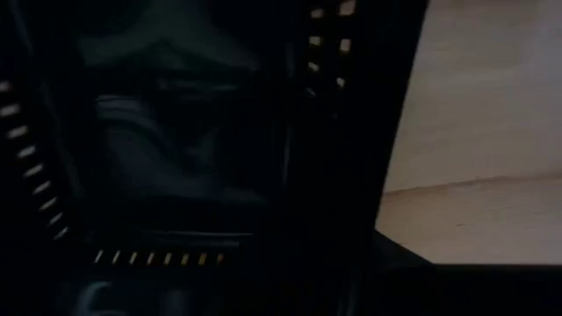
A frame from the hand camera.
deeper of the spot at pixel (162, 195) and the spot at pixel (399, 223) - the spot at pixel (399, 223)
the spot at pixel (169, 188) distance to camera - 12.0 cm
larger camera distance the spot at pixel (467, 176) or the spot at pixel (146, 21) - the spot at pixel (467, 176)
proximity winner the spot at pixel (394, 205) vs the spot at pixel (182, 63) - the spot at pixel (182, 63)
